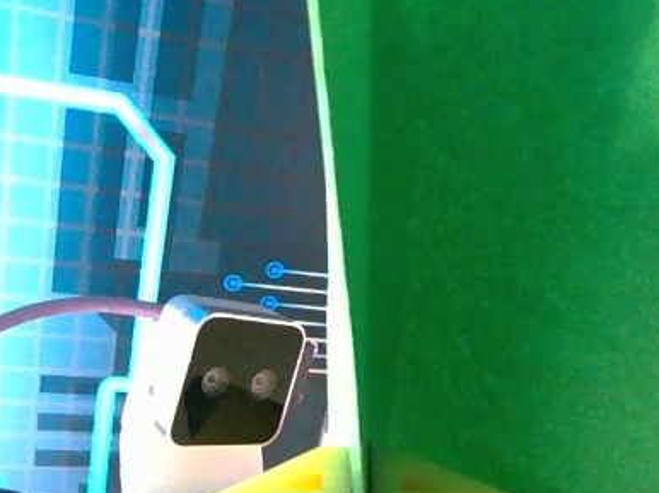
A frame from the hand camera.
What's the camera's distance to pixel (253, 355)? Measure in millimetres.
214 millimetres
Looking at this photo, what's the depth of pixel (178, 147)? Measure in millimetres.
611 millimetres
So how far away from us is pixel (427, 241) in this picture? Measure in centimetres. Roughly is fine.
11 centimetres
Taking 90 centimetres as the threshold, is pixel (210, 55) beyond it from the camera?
no
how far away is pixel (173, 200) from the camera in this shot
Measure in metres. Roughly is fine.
0.63 metres
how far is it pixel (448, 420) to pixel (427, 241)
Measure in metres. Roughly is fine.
0.03 metres
